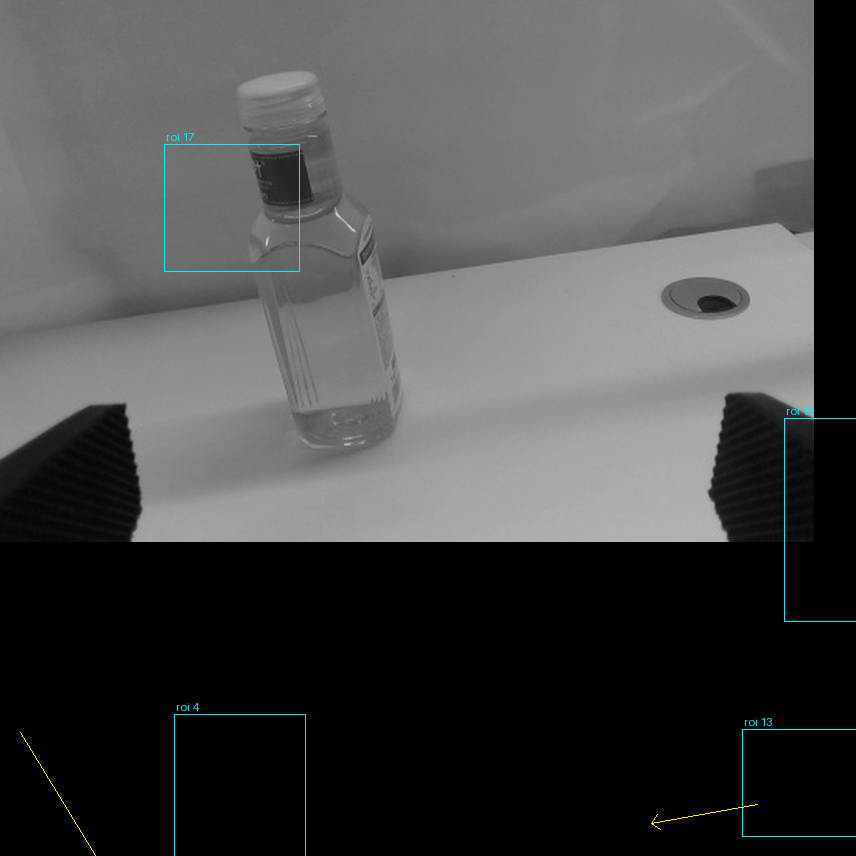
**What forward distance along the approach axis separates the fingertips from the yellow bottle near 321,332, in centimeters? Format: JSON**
{"value_cm": 22.1}

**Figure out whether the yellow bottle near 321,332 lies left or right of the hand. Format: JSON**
{"value": "left"}

